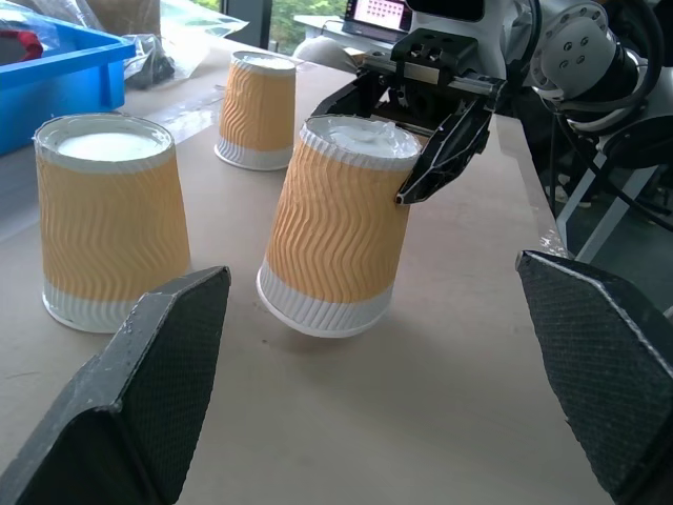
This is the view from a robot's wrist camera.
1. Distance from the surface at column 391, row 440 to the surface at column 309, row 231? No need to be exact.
10 cm
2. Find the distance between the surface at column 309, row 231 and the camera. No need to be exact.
18 cm
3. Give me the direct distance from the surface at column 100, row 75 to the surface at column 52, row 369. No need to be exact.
29 cm
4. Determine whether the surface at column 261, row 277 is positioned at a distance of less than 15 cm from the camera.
no
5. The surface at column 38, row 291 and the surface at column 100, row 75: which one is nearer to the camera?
the surface at column 38, row 291
